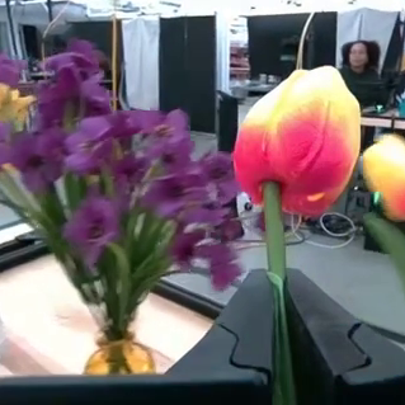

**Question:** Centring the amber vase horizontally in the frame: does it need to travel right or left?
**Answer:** right

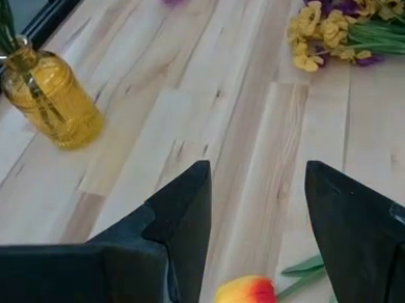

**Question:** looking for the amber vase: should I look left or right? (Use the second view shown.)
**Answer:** left

